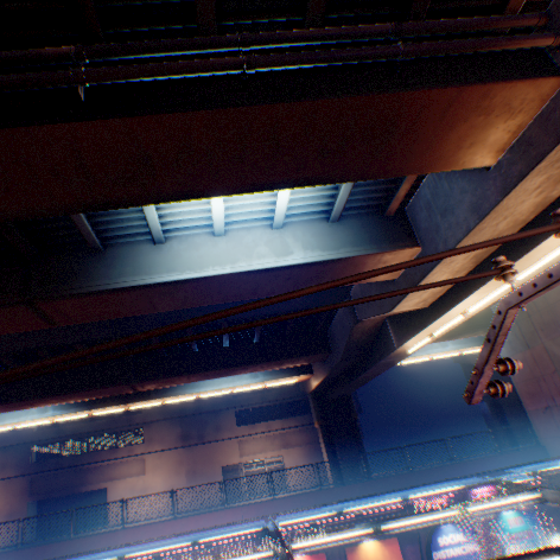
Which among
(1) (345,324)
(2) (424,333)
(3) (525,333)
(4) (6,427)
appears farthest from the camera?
(4) (6,427)

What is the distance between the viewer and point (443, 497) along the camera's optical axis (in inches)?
739

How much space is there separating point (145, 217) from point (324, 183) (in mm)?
4706

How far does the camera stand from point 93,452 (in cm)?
3627

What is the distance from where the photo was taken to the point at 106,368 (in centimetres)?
1976

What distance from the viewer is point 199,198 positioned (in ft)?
25.1

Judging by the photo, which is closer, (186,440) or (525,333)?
(525,333)

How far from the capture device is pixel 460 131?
25.1 ft

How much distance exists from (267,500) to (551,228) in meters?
20.0

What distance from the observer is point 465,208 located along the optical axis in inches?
382

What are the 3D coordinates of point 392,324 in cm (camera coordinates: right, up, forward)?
(492, -202, 1738)

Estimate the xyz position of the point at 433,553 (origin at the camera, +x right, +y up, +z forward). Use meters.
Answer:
(7.28, -13.14, 18.34)

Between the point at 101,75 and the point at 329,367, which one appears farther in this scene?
the point at 329,367

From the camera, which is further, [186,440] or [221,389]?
[186,440]

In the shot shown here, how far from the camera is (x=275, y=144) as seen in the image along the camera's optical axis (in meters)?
6.83

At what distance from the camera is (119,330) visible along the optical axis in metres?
17.3

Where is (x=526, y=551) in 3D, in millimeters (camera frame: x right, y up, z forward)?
(4380, -4879, 7014)

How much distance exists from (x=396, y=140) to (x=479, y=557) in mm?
20728

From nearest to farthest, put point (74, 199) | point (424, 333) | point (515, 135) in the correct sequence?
point (74, 199) → point (515, 135) → point (424, 333)

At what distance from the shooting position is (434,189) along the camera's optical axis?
10.8 metres

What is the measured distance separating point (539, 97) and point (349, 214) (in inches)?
217

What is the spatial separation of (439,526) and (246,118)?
69.5 ft

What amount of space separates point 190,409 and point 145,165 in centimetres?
3715
